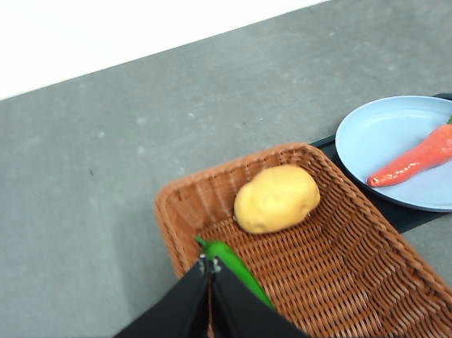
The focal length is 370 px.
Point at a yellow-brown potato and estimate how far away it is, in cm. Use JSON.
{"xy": [281, 194], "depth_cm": 36.6}
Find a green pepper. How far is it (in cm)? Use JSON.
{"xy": [215, 248], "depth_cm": 36.3}
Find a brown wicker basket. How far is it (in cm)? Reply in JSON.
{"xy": [341, 274], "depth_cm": 36.3}
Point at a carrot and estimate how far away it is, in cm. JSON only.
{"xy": [441, 145], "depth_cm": 43.7}
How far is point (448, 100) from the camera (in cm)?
49.8
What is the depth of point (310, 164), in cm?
41.4
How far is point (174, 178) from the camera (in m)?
0.497
